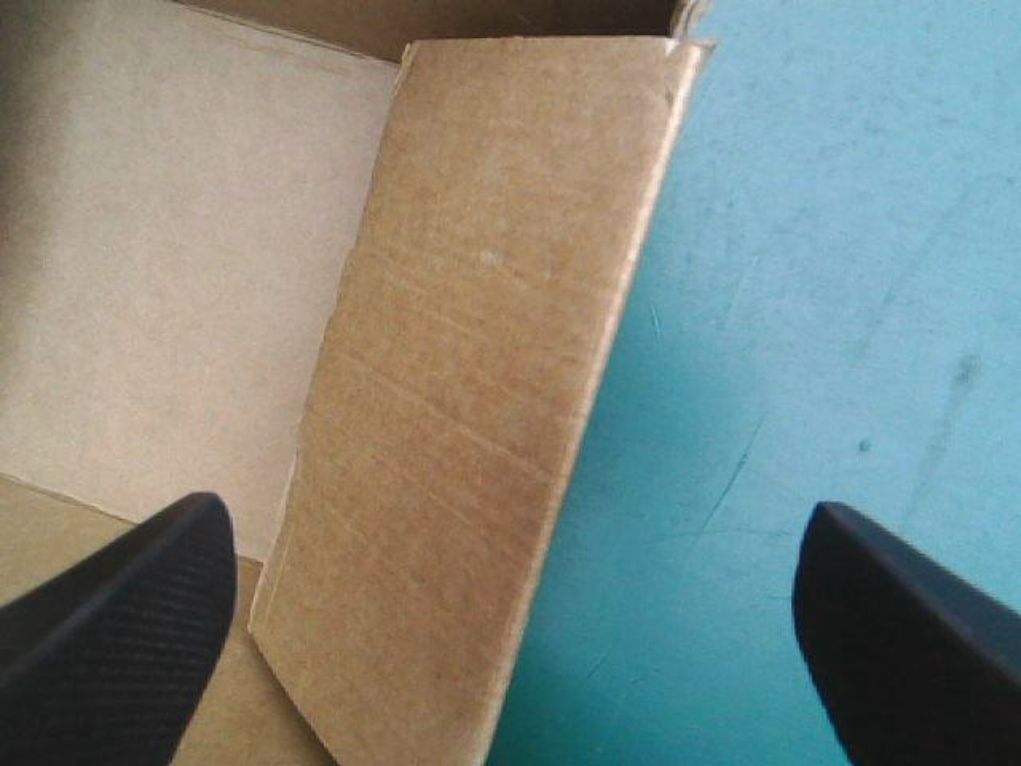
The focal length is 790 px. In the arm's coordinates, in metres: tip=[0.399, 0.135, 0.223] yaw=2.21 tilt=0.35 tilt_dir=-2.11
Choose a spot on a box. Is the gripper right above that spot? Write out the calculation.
Box: at (200, 160)
Where the gripper would land: (536, 509)
Error right in the image ≈ -0.126 m
Error up in the image ≈ 0.086 m
Image right, in the arm's axes = (cos(yaw), sin(yaw)) = (cos(2.21), sin(2.21)) = (-0.597, 0.803)
Image up, in the arm's axes = (-sin(yaw), cos(yaw)) = (-0.803, -0.597)
Move = error right × image right + error up × image up = -0.126 × (-0.597, 0.803) + 0.086 × (-0.803, -0.597) = (0.006, -0.153) m
Goal = tip + move = (0.399, 0.135) + (0.006, -0.153) = (0.405, -0.018) m
Distance to move = √(0.006² + (-0.153)²) = 0.153 m
Lined up (within 0.02 m)? 0.153 ≥ 0.02, so no
